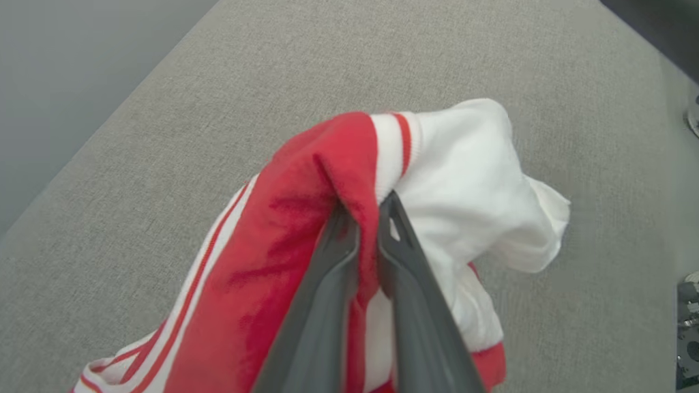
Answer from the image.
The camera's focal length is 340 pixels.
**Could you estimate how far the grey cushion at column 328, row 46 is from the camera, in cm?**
31.9

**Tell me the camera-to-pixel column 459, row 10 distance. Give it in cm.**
34.9

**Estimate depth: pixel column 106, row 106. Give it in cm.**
45.9

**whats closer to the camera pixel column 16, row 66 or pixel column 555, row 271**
pixel column 555, row 271

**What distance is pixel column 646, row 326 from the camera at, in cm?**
22.6

